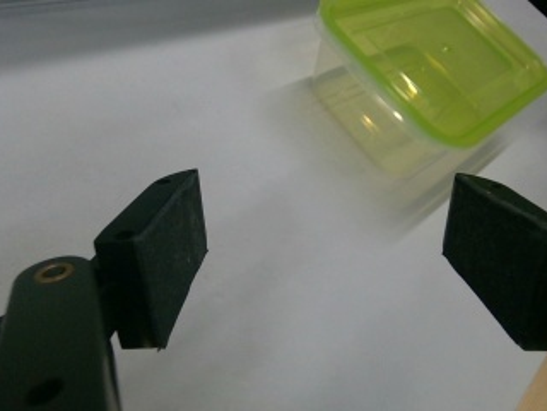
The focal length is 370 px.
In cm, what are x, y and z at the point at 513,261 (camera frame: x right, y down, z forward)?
(5.3, 1.2, 7.7)

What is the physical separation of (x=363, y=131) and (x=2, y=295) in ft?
0.63

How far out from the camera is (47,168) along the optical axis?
159 millimetres

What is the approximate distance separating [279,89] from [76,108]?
109 millimetres

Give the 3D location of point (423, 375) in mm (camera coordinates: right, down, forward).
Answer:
(67, 76, 161)

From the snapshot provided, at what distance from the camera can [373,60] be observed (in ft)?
0.61

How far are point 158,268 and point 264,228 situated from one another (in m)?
0.10

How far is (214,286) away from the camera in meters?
0.15

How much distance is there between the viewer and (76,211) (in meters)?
0.15

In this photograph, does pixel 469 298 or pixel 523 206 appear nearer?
pixel 523 206

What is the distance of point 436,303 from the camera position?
18.2cm

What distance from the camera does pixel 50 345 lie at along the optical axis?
0.06 meters

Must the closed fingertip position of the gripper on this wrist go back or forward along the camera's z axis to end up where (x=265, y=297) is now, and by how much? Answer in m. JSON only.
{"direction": "forward", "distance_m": 0.052}

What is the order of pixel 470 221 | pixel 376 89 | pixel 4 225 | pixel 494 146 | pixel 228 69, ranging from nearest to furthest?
pixel 470 221, pixel 4 225, pixel 376 89, pixel 228 69, pixel 494 146

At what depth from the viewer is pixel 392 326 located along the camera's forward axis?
169 millimetres

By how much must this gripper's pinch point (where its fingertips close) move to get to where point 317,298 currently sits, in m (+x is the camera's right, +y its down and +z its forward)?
(0.007, 0.046, 0.058)

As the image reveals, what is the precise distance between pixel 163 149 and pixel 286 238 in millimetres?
72

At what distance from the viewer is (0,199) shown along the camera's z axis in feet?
0.49

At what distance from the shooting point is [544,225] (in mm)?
71

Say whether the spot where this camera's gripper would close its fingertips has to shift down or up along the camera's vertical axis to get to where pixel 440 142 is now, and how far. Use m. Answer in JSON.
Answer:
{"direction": "up", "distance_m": 0.024}

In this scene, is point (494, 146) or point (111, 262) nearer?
point (111, 262)

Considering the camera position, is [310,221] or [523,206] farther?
[310,221]

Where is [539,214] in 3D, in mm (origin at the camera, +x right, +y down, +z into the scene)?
(58, 2, 76)

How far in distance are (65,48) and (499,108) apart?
0.767 ft

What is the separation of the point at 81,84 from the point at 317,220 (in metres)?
0.13

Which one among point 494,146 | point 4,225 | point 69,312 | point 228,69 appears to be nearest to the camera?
point 69,312

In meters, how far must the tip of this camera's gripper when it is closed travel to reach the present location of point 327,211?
0.09
